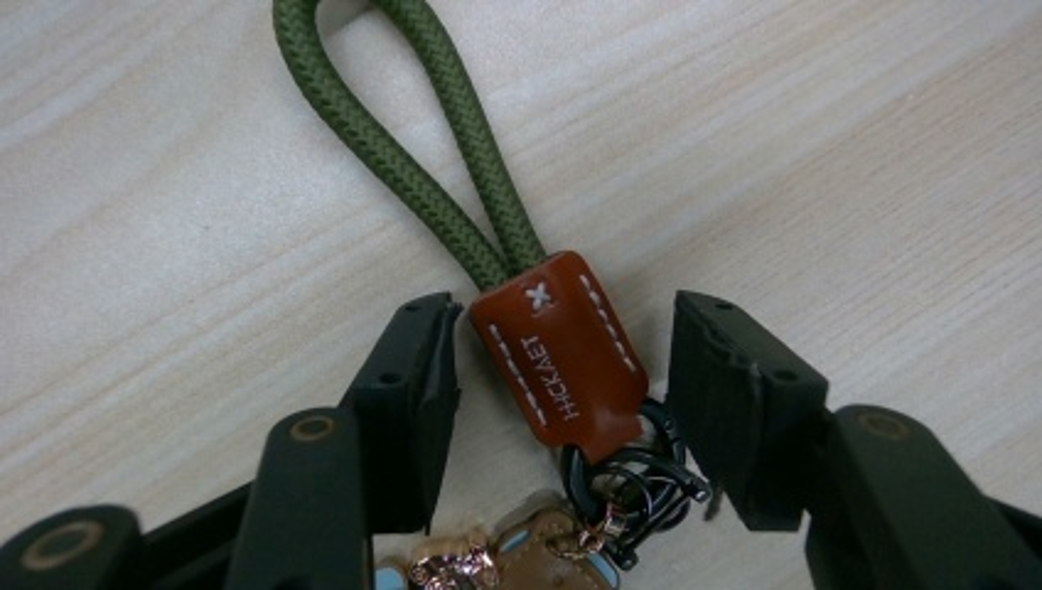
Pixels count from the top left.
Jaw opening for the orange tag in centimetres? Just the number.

2.3

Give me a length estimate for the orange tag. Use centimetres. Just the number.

3.8

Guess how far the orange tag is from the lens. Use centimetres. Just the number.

9.8

